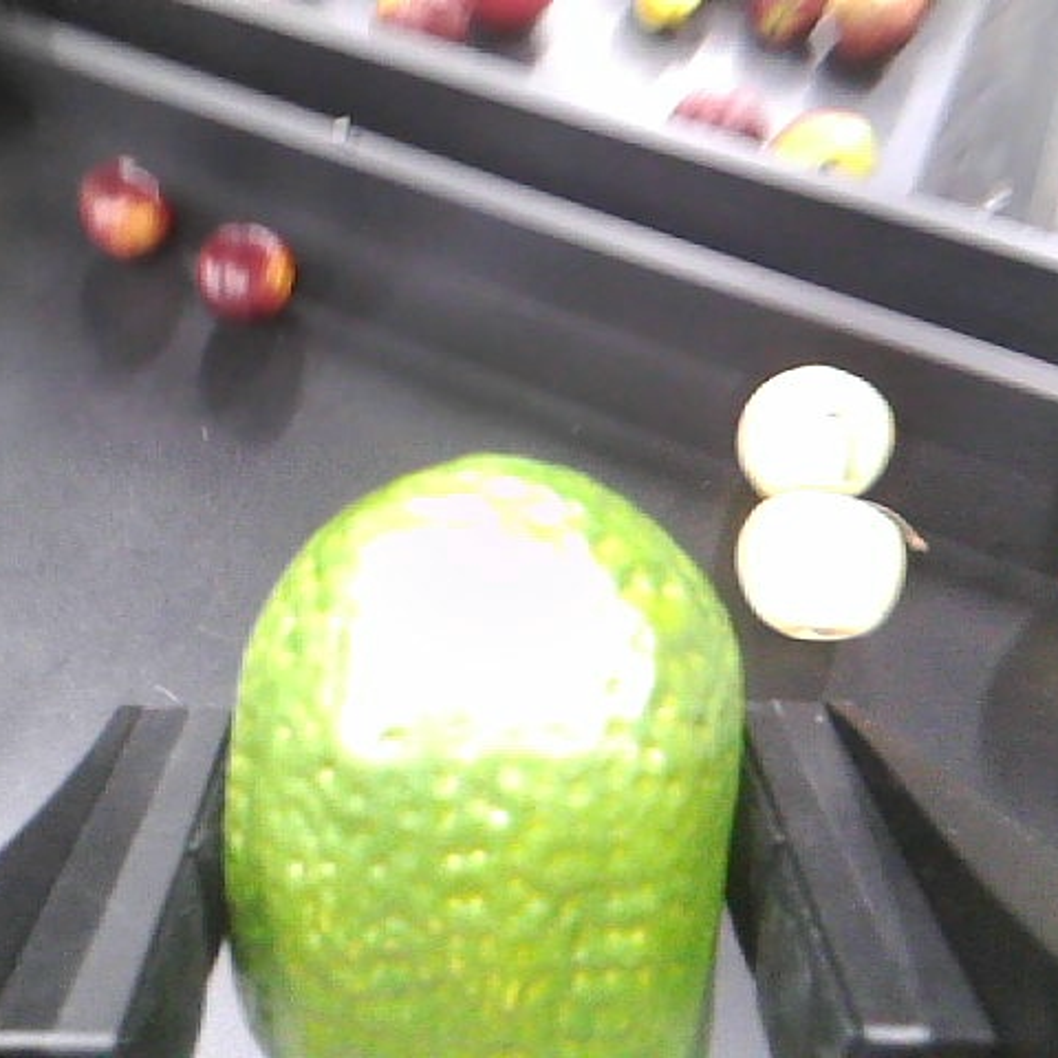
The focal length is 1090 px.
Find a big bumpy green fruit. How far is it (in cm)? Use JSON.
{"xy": [483, 752], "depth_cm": 9.9}
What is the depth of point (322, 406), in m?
0.698
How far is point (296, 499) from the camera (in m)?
0.650
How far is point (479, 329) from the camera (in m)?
0.749
